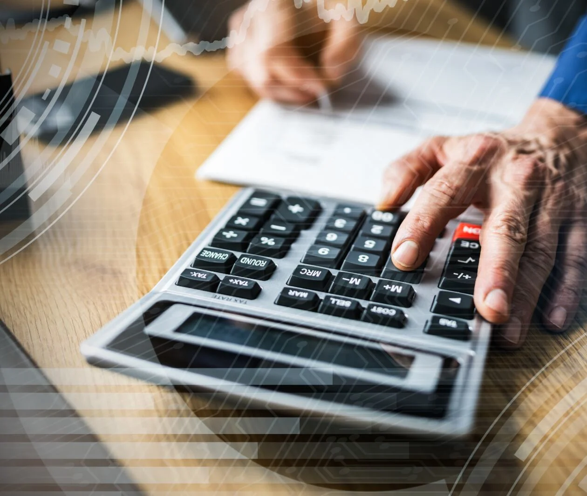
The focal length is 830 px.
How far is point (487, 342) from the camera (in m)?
0.326
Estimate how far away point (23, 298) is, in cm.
37.9
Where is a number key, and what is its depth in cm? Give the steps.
Location: (362, 263)
Opposite edges: (344, 261), (380, 264)
Size in the image = √((380 - 344)² + (264 - 261)²) = 36 px
Physical size ≈ 1.6 cm
Distance = focal length × physical size / size in the image = 830 × 1.6 / 36 = 36.9 cm
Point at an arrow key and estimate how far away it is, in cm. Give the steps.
Location: (453, 305)
Opposite edges: (433, 301), (474, 308)
Size in the image = √((474 - 433)² + (308 - 301)²) = 42 px
Physical size ≈ 1.7 cm
Distance = focal length × physical size / size in the image = 830 × 1.7 / 42 = 33.6 cm
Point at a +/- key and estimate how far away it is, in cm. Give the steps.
Location: (458, 279)
Opposite edges: (442, 277), (474, 283)
Size in the image = √((474 - 442)² + (283 - 277)²) = 33 px
Physical size ≈ 1.4 cm
Distance = focal length × physical size / size in the image = 830 × 1.4 / 33 = 35.2 cm
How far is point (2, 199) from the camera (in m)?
0.398
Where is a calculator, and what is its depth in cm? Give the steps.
Location: (313, 317)
Opposite edges: (90, 338), (489, 332)
Size in the image = √((489 - 90)² + (338 - 332)²) = 399 px
Physical size ≈ 15.9 cm
Distance = focal length × physical size / size in the image = 830 × 15.9 / 399 = 33.1 cm
